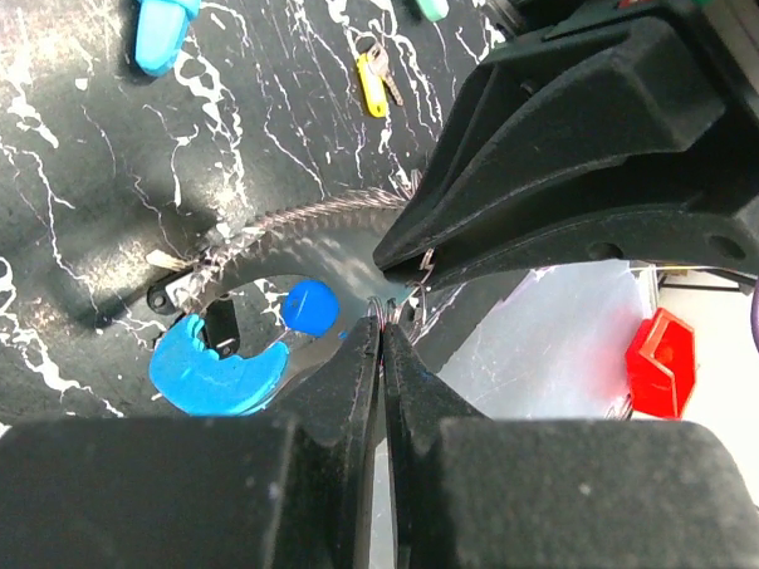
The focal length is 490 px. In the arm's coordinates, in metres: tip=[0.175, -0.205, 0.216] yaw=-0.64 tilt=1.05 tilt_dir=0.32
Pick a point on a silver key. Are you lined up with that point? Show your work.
Silver key: pixel (377, 57)
Going straight down, the gripper lands at: (144, 281)
Offset right in the picture ≈ 0.175 m
Offset up in the picture ≈ 0.168 m
Picture right, in the arm's axes = (cos(yaw), sin(yaw)) = (cos(-0.64), sin(-0.64)) = (0.802, -0.597)
Picture up, in the arm's axes = (-sin(yaw), cos(yaw)) = (0.597, 0.802)
Move = offset right × picture right + offset up × picture up = 0.175 × (0.802, -0.597) + 0.168 × (0.597, 0.802) = (0.241, 0.030) m
Target = tip + move = (0.175, -0.205) + (0.241, 0.030) = (0.416, -0.175) m
Distance to move = √(0.241² + 0.030²) = 0.243 m
Lined up (within 0.02 m)? 0.243 ≥ 0.02, so no
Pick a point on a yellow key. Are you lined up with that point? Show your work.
Yellow key: pixel (372, 82)
Going straight down, the gripper lands at: (144, 281)
Offset right in the picture ≈ 0.170 m
Offset up in the picture ≈ 0.147 m
Picture right, in the arm's axes = (cos(yaw), sin(yaw)) = (cos(-0.64), sin(-0.64)) = (0.802, -0.597)
Picture up, in the arm's axes = (-sin(yaw), cos(yaw)) = (0.597, 0.802)
Move = offset right × picture right + offset up × picture up = 0.170 × (0.802, -0.597) + 0.147 × (0.597, 0.802) = (0.224, 0.016) m
Target = tip + move = (0.175, -0.205) + (0.224, 0.016) = (0.399, -0.189) m
Distance to move = √(0.224² + 0.016²) = 0.225 m
Lined up (within 0.02 m)? 0.225 ≥ 0.02, so no
